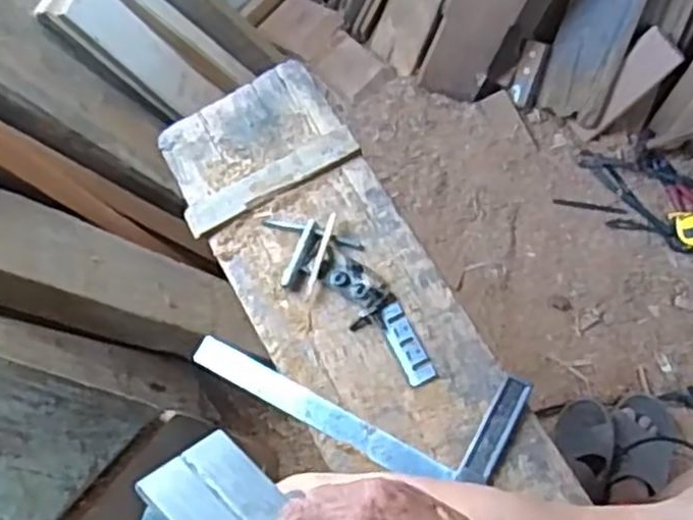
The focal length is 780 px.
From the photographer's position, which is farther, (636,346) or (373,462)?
(636,346)

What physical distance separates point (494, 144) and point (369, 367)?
0.829 metres

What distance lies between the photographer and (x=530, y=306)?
1375 millimetres

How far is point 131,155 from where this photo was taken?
116.2 centimetres

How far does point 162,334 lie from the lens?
3.574 ft

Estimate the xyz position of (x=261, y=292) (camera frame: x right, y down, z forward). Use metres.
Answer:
(-0.087, 0.033, 0.799)

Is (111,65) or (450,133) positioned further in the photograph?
(450,133)

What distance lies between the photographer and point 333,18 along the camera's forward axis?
155.5 centimetres

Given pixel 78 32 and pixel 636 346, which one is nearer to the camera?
pixel 78 32

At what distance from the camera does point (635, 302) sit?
1.362 metres

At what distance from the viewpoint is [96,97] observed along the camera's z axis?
112.6 centimetres

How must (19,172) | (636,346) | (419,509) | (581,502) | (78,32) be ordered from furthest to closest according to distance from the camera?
1. (636,346)
2. (78,32)
3. (19,172)
4. (581,502)
5. (419,509)

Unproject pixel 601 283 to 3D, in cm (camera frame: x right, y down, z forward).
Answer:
(45.5, 4.3, 137.9)

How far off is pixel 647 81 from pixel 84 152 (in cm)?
96.6

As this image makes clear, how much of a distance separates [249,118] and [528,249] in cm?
70.2

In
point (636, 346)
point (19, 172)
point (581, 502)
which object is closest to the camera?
point (581, 502)

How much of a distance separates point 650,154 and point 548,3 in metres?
0.341

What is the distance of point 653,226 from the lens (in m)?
1.396

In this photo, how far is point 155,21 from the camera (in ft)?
4.172

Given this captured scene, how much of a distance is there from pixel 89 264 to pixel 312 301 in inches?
14.81

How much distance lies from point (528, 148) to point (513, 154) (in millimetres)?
31

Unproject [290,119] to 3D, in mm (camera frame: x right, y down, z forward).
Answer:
(-61, -155, 865)

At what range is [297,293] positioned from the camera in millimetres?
786
